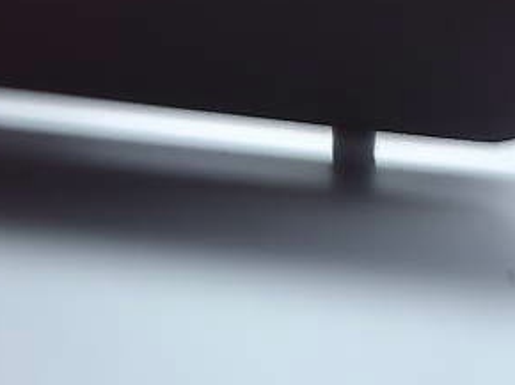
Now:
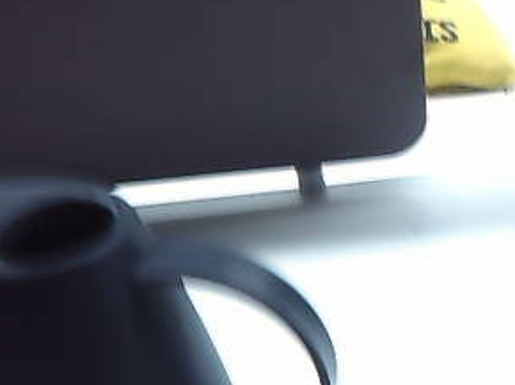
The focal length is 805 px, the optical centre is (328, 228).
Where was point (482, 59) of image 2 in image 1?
out of view
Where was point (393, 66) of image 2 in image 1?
out of view
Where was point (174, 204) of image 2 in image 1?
[131, 146]
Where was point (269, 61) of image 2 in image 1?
out of view
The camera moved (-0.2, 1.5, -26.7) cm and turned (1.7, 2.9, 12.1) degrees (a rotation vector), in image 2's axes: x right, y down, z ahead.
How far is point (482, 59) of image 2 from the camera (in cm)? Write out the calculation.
Match in image 1: out of view, so can't triangulate
Estimated depth ≈ 85.1 cm
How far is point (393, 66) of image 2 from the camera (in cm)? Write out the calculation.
Match in image 1: out of view, so can't triangulate
Estimated depth ≈ 63.4 cm
